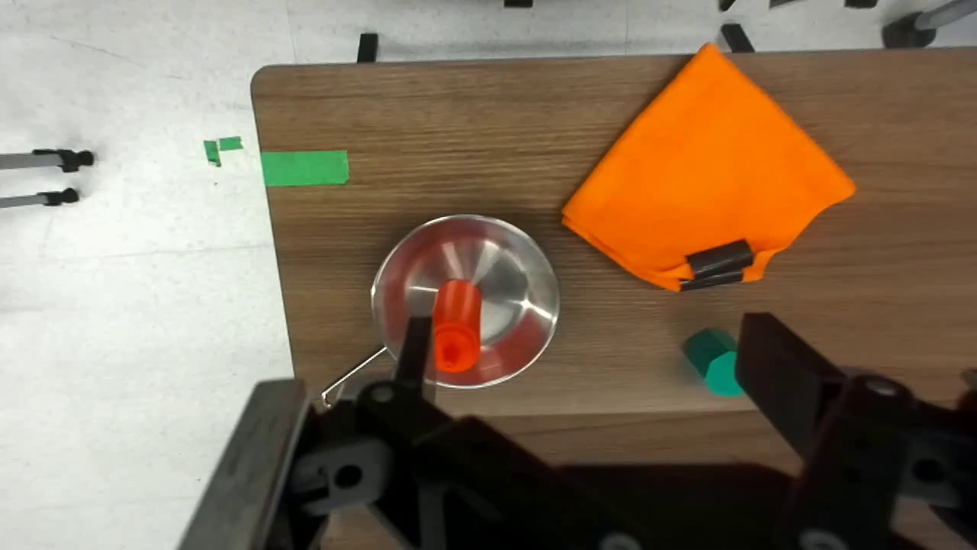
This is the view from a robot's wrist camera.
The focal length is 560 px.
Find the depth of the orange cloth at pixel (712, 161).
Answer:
15.0 inches
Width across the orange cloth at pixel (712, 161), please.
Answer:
5.6 inches
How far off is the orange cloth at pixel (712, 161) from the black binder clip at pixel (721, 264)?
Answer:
2.9 inches
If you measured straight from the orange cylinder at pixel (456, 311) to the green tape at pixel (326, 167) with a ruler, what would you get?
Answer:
5.4 inches
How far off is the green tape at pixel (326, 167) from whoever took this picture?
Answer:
15.5 inches
